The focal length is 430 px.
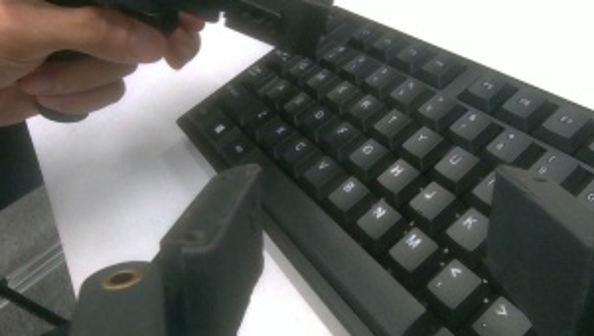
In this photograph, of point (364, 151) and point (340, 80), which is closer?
point (364, 151)

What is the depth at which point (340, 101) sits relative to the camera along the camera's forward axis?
0.701ft

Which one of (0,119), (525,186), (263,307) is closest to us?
(525,186)

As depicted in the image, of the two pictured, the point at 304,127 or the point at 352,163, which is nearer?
the point at 352,163

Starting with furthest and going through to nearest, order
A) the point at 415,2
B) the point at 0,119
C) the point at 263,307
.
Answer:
the point at 415,2 > the point at 0,119 > the point at 263,307

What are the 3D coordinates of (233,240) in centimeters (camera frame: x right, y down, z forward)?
(-1.1, 1.3, 8.0)

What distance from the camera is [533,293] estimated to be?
0.254 ft

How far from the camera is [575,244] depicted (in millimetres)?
65

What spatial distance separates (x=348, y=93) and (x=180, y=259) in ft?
0.526

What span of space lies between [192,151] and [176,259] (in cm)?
19.8

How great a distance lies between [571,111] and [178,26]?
0.177m

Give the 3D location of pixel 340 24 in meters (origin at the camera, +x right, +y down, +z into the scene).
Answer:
(0.027, -0.089, 0.265)

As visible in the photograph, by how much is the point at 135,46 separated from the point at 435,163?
0.140 meters

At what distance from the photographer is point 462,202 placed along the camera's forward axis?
0.514 feet

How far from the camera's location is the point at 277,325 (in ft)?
0.564

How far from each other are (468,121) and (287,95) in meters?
0.099

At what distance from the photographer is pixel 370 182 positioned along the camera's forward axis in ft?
0.592

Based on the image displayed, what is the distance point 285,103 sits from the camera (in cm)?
23.3

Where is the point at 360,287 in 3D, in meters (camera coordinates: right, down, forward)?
(0.022, 0.042, 0.149)

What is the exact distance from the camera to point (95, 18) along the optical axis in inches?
7.30

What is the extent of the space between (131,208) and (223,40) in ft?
0.509

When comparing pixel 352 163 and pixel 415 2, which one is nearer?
pixel 352 163

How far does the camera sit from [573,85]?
19.5cm
